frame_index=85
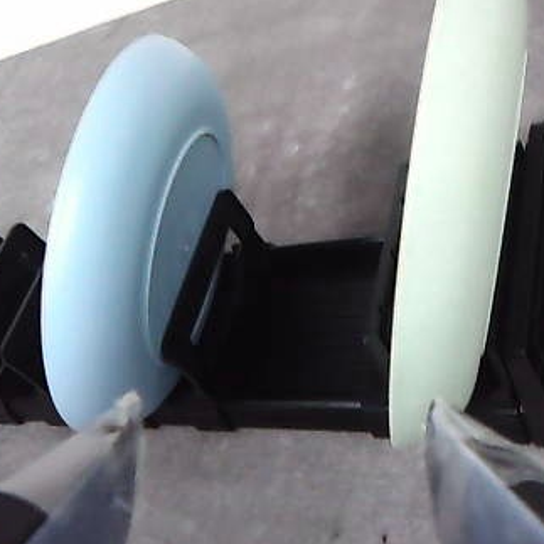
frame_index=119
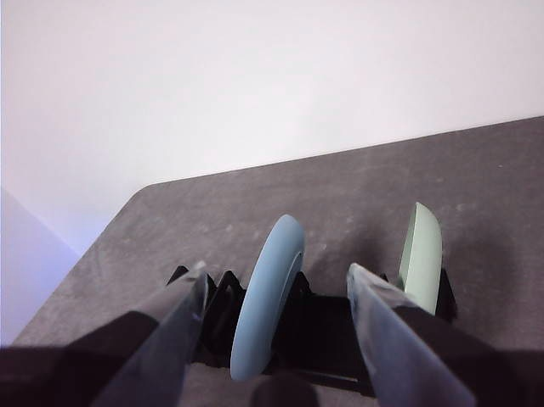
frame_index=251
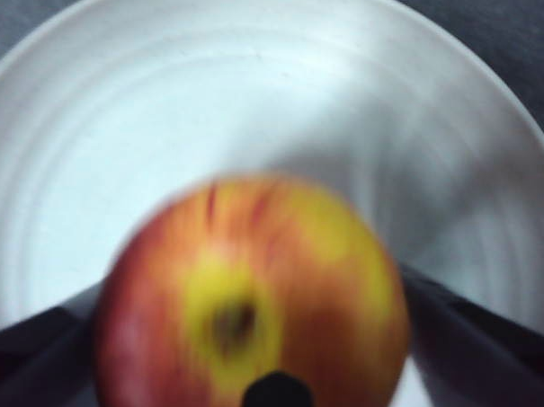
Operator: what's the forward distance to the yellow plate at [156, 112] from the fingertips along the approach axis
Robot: 0.019 meters
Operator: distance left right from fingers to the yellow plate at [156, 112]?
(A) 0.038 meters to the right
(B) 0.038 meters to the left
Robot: (B)
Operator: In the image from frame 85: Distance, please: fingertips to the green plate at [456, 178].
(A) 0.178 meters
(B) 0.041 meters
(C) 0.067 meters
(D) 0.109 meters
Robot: (D)
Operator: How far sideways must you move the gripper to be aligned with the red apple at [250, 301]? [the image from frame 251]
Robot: 0.004 meters to the left
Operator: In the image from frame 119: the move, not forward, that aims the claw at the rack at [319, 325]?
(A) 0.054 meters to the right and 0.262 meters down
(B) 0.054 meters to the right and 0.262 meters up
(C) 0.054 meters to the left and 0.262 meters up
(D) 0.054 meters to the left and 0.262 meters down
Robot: (A)
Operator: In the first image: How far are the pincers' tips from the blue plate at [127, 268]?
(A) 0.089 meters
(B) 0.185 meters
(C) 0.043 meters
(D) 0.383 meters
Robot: (B)
